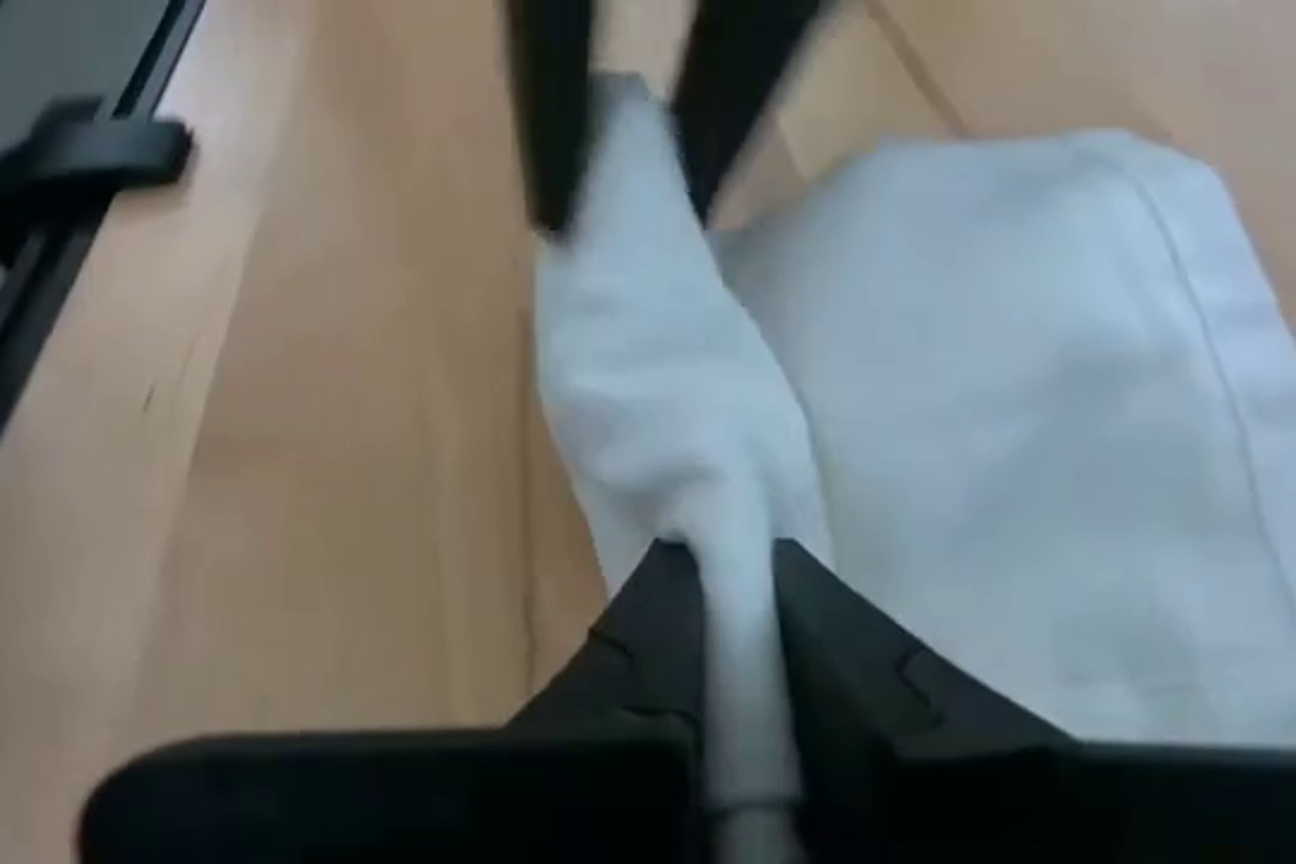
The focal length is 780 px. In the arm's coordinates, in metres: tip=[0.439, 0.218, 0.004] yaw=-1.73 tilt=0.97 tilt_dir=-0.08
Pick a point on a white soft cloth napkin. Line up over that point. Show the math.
White soft cloth napkin: pixel (961, 380)
Going straight down, the gripper lands at: (742, 566)
Error right in the image ≈ 0.040 m
Error up in the image ≈ 0.039 m
Image right, in the arm's axes = (cos(yaw), sin(yaw)) = (cos(-1.73), sin(-1.73)) = (-0.159, -0.987)
Image up, in the arm's axes = (-sin(yaw), cos(yaw)) = (0.987, -0.159)
Move = error right · image right + error up · image up = 0.040 · (-0.159, -0.987) + 0.039 · (0.987, -0.159) = (0.032, -0.046) m
Target = tip + move = (0.439, 0.218) + (0.032, -0.046) = (0.471, 0.172) m
Length of the move = √(0.032² + (-0.046)²) = 0.056 m
Lined up before the move (within 0.02 m)? 0.056 ≥ 0.02, so no
